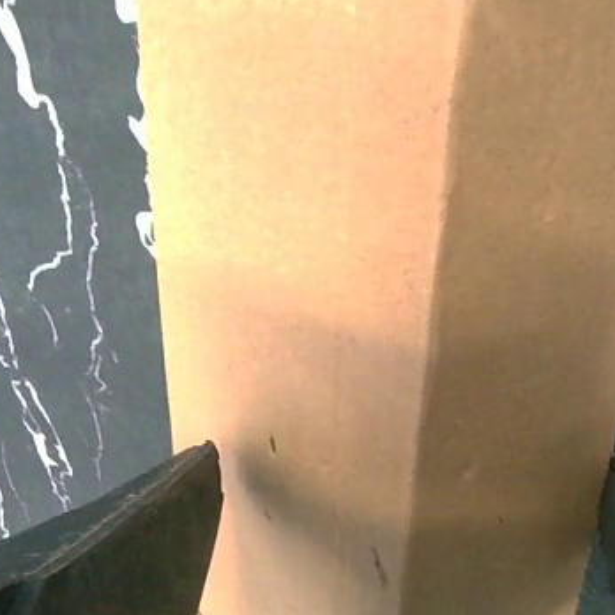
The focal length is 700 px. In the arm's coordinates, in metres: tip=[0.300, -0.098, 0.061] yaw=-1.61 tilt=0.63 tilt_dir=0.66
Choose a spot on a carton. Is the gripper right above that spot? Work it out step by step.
Carton: pixel (419, 152)
Where the gripper would land: (404, 467)
Error right in the image ≈ 0.017 m
Error up in the image ≈ 0.067 m
Image right, in the arm's axes = (cos(yaw), sin(yaw)) = (cos(-1.61), sin(-1.61)) = (-0.039, -0.999)
Image up, in the arm's axes = (-sin(yaw), cos(yaw)) = (0.999, -0.039)
Move = error right · image right + error up · image up = 0.017 · (-0.039, -0.999) + 0.067 · (0.999, -0.039) = (0.066, -0.020) m
Goal = tip + move = (0.300, -0.098) + (0.066, -0.020) = (0.366, -0.118) m
Distance to move = √(0.066² + (-0.020)²) = 0.069 m
Lined up (within 0.02 m)? 0.069 ≥ 0.02, so no
